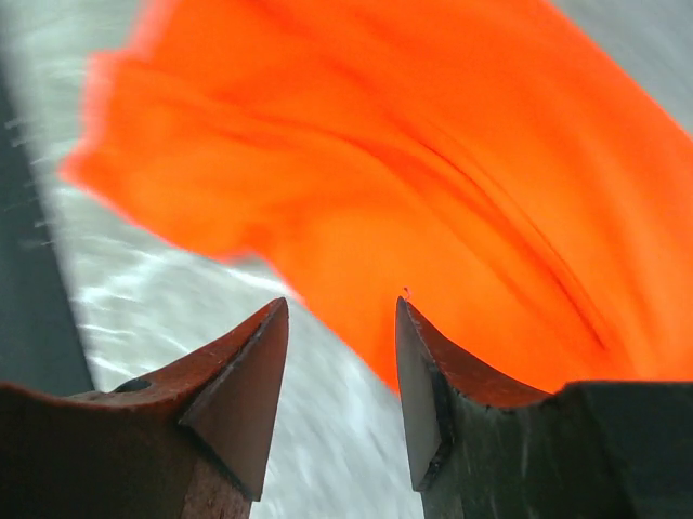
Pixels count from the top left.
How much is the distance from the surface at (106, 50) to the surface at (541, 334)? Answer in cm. 31.4 cm
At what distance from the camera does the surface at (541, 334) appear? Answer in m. 0.255 m
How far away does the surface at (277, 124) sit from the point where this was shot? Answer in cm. 25.1 cm
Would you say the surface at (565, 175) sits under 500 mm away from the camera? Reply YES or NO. YES
